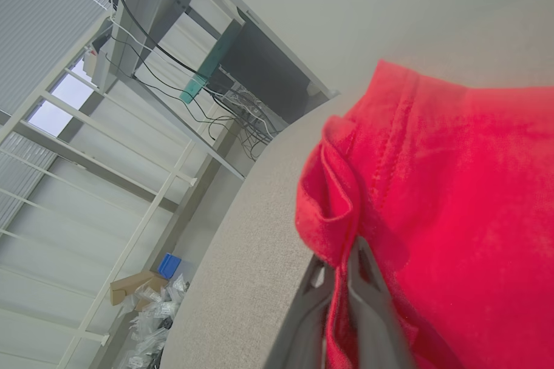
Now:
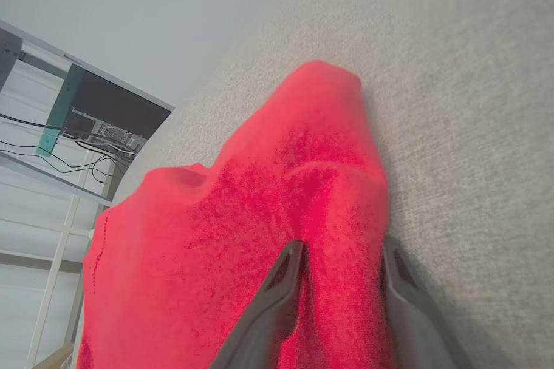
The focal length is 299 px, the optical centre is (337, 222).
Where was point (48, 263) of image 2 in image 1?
[151, 196]
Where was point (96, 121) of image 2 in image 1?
[235, 83]
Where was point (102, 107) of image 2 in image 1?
[243, 70]
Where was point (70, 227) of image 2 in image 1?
[178, 171]
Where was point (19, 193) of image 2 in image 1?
[147, 129]
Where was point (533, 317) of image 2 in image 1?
out of view
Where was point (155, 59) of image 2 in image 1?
[329, 32]
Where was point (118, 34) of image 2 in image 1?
out of view
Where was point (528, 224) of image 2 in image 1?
out of view
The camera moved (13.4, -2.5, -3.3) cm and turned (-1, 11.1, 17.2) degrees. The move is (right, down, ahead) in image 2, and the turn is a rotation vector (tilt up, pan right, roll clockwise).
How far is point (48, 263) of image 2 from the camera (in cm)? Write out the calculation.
Same point in image 1: (151, 196)
Lens distortion: too large to triangulate
Depth ≈ 167.3 cm
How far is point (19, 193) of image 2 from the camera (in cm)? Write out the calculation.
Same point in image 1: (147, 129)
Lens distortion: too large to triangulate
Depth ≈ 167.5 cm
